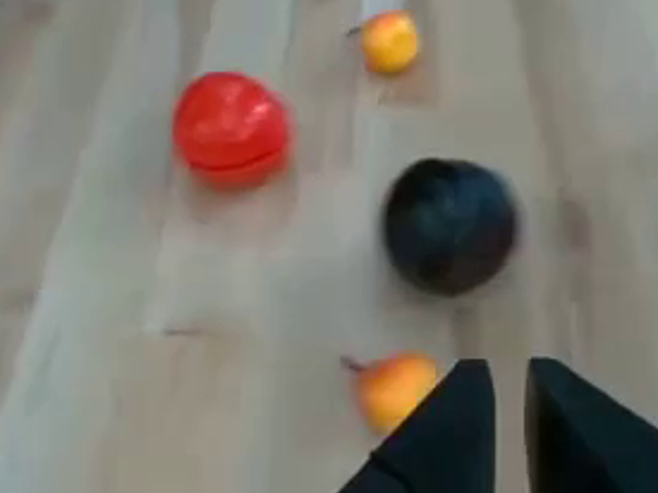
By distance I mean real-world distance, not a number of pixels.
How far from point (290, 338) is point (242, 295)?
0.103ft

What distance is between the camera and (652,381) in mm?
309

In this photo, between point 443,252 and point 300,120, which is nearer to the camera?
point 443,252

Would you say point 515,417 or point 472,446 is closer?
point 472,446

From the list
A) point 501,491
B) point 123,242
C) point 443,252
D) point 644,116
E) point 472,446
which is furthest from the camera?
point 644,116

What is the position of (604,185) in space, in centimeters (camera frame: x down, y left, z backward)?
(-3.1, -13.9, -38.0)

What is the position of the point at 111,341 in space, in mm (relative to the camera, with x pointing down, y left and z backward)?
(40, 89, -340)

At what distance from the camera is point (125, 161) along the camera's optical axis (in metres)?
0.41

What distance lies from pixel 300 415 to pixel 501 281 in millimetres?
109

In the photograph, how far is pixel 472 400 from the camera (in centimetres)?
8.8

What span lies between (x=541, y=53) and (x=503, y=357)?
8.30 inches

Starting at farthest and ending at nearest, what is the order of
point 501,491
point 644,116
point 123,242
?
point 644,116, point 123,242, point 501,491

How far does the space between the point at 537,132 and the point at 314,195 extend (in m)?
0.12

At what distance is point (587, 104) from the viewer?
41.9 cm

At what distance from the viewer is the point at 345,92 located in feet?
1.42

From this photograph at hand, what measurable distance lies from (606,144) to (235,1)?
0.24m

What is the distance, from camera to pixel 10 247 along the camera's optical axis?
37.6 centimetres

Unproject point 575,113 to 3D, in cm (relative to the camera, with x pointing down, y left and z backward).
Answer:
(-7.3, -13.5, -41.4)

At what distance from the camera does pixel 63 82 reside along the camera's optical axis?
0.45 metres

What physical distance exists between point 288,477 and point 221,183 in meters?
0.14

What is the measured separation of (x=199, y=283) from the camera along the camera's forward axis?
35.6cm

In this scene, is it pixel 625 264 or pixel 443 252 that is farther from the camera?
pixel 625 264

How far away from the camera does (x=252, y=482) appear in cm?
29.6
